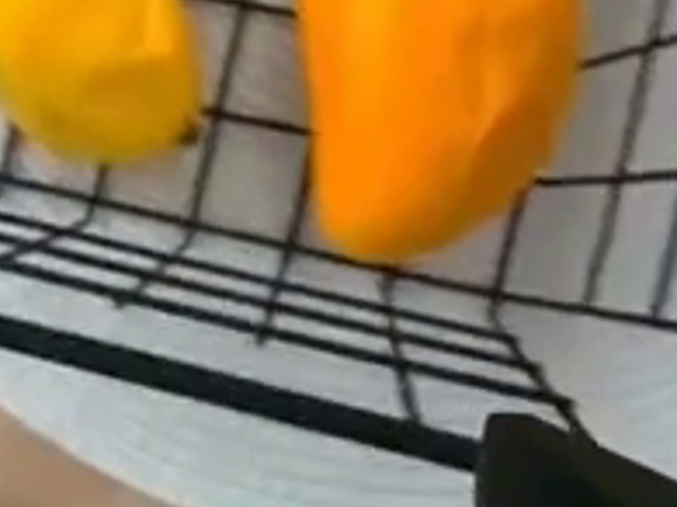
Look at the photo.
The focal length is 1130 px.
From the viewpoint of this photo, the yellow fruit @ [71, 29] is 243 millimeters away.
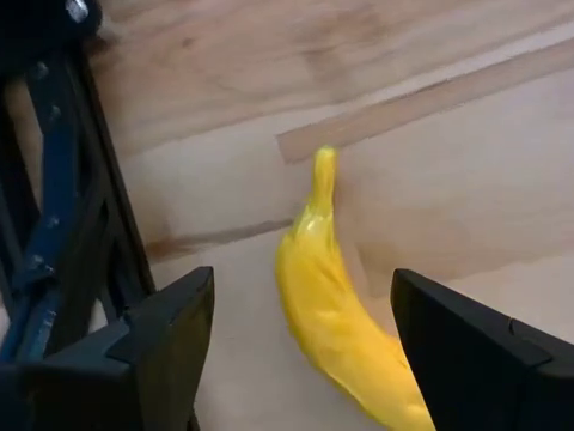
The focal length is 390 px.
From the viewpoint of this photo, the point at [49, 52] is 180 millimeters away.
